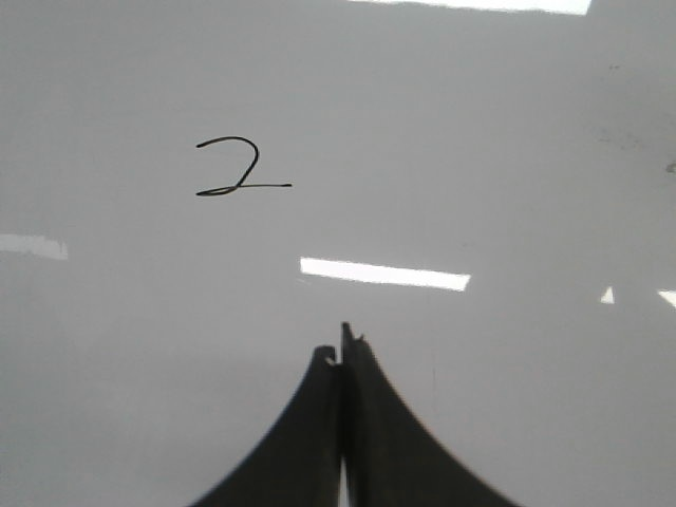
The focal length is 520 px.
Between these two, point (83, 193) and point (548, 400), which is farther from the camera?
point (83, 193)

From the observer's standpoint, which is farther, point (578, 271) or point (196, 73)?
point (196, 73)

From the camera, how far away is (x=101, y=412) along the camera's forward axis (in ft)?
1.185

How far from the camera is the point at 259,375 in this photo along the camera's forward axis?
0.364 meters

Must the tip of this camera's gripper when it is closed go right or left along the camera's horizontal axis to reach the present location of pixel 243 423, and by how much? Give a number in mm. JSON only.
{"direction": "left", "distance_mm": 66}

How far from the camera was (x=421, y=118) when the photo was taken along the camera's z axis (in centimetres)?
39.1

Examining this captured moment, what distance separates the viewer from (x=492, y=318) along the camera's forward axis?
1.209ft

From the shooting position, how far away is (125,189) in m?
0.387

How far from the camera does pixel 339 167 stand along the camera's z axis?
0.387m

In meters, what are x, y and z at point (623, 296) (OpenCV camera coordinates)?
(0.203, 0.038, 0.368)

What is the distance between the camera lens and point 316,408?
0.085 meters

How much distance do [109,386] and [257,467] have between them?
0.336 metres

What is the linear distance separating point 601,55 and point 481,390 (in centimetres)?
26.3

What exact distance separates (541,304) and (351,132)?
18.5 cm

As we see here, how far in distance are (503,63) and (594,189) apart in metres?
0.115

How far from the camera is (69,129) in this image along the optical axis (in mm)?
395

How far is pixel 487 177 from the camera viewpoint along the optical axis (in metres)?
0.383

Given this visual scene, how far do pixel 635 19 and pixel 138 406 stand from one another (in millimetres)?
458

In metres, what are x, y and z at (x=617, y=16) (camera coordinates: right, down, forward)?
(0.212, -0.169, 0.394)

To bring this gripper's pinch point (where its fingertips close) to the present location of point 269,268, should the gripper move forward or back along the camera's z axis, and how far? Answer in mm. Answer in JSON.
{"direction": "forward", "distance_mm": 260}

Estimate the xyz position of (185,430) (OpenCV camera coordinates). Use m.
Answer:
(-0.102, 0.129, 0.359)

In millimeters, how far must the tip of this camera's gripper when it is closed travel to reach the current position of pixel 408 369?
259

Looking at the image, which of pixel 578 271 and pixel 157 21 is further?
pixel 157 21

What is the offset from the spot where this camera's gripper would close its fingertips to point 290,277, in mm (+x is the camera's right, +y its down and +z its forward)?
(-35, -6, 258)

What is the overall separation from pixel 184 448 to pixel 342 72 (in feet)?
0.963
